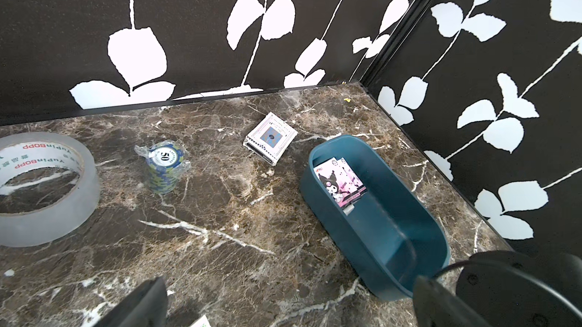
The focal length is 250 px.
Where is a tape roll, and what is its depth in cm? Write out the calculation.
Position in the image: (32, 229)
Opposite edges: (10, 135), (37, 245)
Size in pixels = √((37 − 10)² + (245 − 135)²) = 113 px
True size ≈ 10.6 cm
Depth = focal length × true size / size in pixels = 250 × 10.6 / 113 = 23.5 cm
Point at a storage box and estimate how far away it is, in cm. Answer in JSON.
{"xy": [398, 243], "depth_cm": 43.9}
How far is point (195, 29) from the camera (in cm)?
38.2
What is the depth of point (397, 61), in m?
0.76
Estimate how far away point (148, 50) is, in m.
0.36
